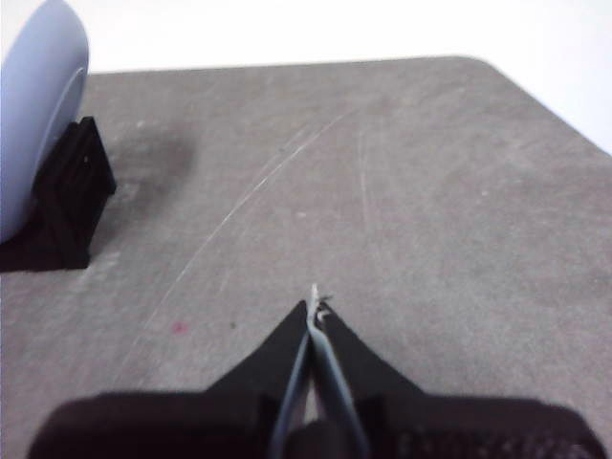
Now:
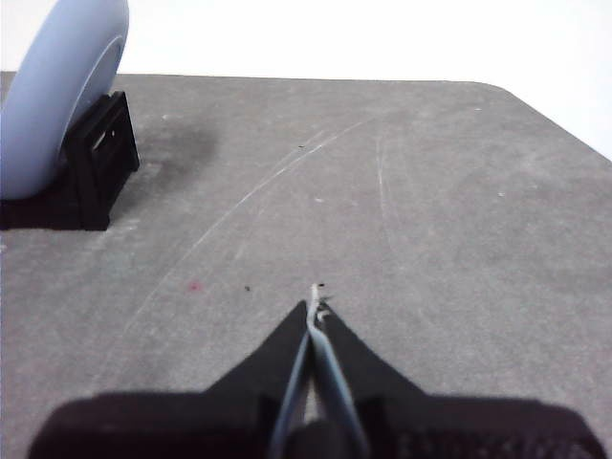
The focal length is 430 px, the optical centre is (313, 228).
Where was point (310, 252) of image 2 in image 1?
[294, 278]
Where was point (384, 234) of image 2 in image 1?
[368, 250]
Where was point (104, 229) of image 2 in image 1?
[85, 266]
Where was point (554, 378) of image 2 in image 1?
hidden
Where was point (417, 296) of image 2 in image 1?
[402, 321]
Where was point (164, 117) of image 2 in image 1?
[139, 124]
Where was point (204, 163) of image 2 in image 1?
[182, 179]
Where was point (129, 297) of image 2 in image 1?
[115, 346]
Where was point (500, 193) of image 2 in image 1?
[484, 192]
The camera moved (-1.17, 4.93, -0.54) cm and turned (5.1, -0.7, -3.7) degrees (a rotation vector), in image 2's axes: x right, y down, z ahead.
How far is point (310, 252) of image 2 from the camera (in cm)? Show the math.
In image 1: (294, 278)
Lens distortion: small
Corrected for the turn = (294, 278) rotated by (-5.1, 0.7, 3.7) degrees = (295, 316)
Shift in y = 316 − 252 = 64 px
Pixels from centre = 316 − 228 = 88 px
Depth = (focal length × move down − pixels from centre × move ahead) / shift = (430 × 4.93 − 88 × (-0.54)) / 64 = (2119.9 − (-47.52)) / 64 = 2167.42 / 64 = 33.9 cm
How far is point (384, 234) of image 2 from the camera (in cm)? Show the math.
In image 1: (368, 250)
Lens distortion: small
Corrected for the turn = (368, 250) rotated by (-5.1, 0.7, 3.7) degrees = (371, 292)
Shift in y = 292 − 234 = 58 px
Pixels from centre = 292 − 228 = 64 px
Depth = (focal length × move down − pixels from centre × move ahead) / shift = (430 × 4.93 − 64 × (-0.54)) / 58 = (2119.9 − (-34.56)) / 58 = 2154.46 / 58 = 37.1 cm
